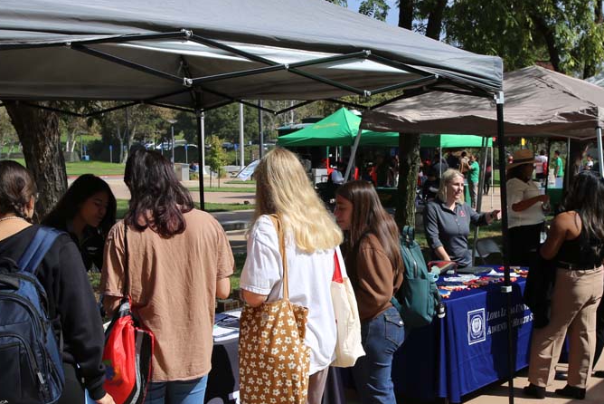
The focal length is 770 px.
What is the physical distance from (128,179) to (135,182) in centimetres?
4

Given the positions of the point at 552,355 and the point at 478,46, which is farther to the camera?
the point at 478,46

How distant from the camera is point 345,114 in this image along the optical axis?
1867cm

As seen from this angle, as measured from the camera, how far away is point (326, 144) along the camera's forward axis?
63.7 feet

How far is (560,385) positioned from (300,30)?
12.3ft

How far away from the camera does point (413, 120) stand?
289 inches

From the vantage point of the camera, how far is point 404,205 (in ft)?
37.5

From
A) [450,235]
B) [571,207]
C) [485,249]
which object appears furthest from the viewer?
[485,249]

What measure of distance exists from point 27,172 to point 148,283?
0.65 m

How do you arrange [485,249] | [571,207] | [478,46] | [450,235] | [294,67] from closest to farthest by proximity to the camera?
[294,67] → [571,207] → [450,235] → [485,249] → [478,46]

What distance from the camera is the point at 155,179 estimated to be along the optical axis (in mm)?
3328

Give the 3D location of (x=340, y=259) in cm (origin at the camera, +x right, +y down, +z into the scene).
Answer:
(19, 28, 377)

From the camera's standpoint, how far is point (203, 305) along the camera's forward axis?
3.38 meters

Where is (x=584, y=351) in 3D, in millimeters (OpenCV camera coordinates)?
(2120, 1121, 5570)

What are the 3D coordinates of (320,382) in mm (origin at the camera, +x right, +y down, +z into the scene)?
(90, 882, 3722)

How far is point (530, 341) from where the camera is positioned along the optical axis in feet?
19.5

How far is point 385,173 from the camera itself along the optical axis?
2616cm

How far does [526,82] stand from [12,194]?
560 centimetres

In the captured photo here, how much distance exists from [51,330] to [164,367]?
62cm

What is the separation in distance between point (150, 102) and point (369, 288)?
320 centimetres

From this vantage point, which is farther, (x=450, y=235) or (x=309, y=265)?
(x=450, y=235)

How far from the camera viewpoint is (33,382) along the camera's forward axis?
8.72ft

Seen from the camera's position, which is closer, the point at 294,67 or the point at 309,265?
the point at 309,265
